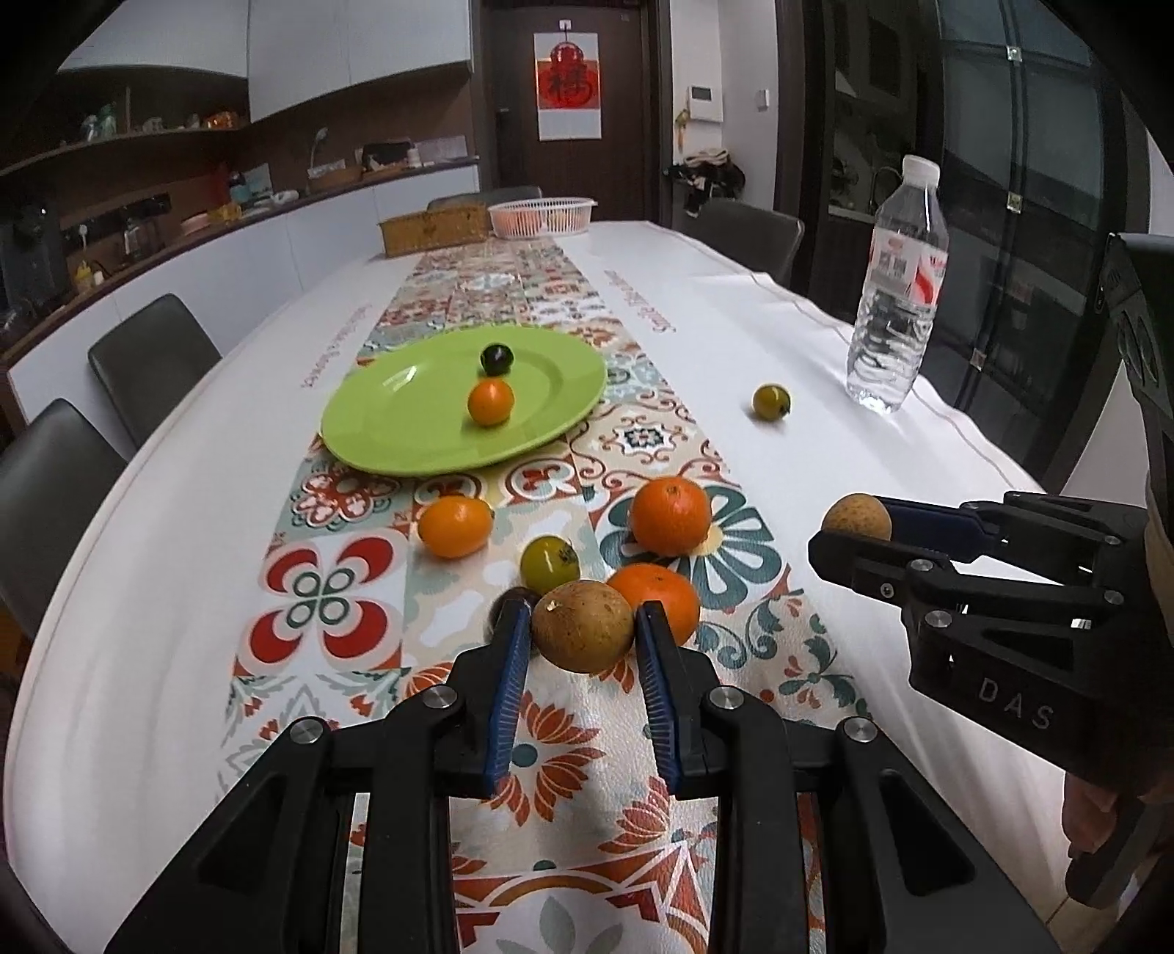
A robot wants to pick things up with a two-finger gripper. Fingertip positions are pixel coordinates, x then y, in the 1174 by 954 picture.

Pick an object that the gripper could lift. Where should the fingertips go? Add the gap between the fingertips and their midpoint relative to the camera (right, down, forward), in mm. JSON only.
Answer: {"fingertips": [[734, 409], [805, 417]], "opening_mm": 56, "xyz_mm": [138, -62, 305]}

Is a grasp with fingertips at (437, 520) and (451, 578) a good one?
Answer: Yes

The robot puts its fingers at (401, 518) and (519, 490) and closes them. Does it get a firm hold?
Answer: No

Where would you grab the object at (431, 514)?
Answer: [[398, 550], [527, 527]]

